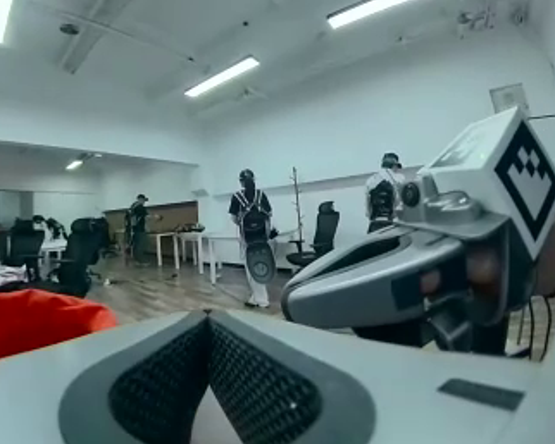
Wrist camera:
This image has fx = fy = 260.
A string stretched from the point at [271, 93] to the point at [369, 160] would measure 1.9 metres.
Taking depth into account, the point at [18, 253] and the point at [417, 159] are 4.8 metres apart.
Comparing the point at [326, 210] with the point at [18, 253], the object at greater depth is the point at [326, 210].
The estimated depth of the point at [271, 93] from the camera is 4.1 metres.
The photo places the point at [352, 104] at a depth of 3.6 metres.
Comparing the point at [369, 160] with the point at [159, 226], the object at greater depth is the point at [159, 226].
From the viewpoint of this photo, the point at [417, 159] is 3.4 metres away.
